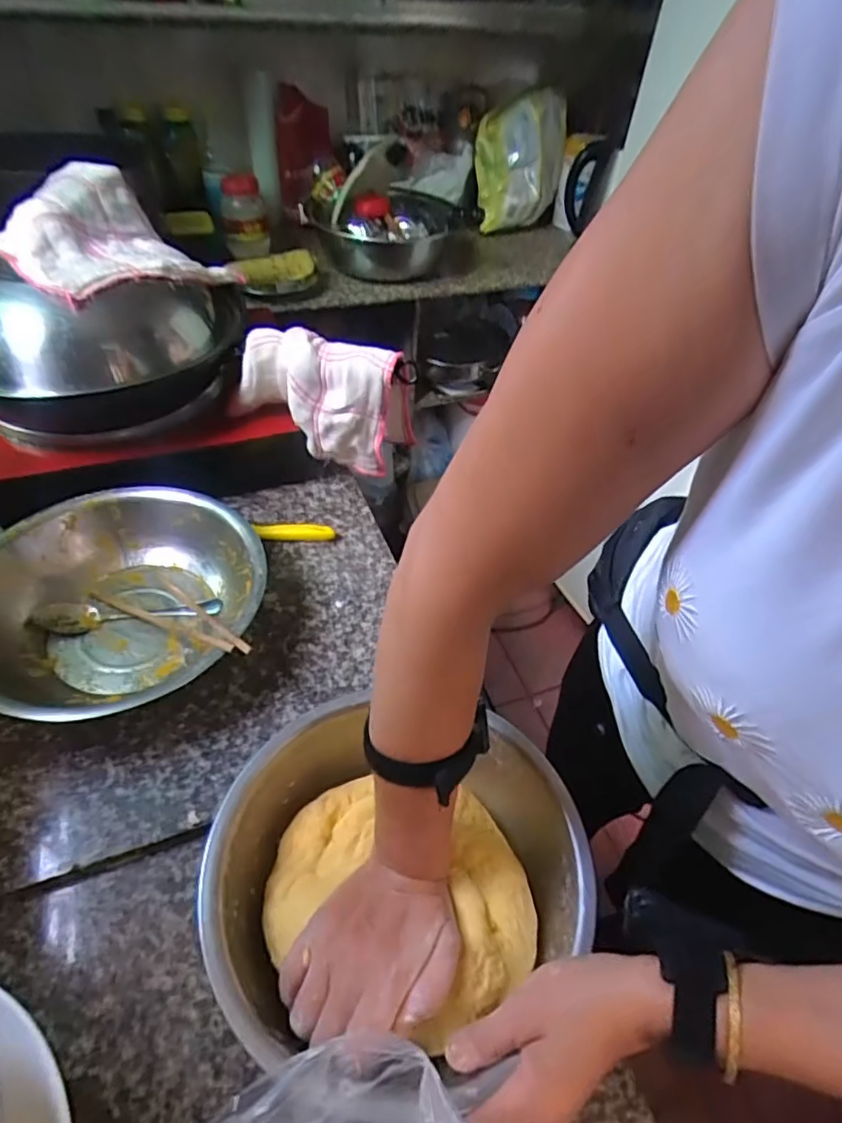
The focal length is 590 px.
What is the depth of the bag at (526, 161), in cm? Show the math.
Edges: (526, 93), (525, 228)
True span ≈ 34.5 cm
Span in pixels = sqrt((526 - 525)^2 + (228 - 93)^2) = 135 px
Distance = focal length * true span / span in pixels = 590 * 34.5 / 135 = 150.8 cm
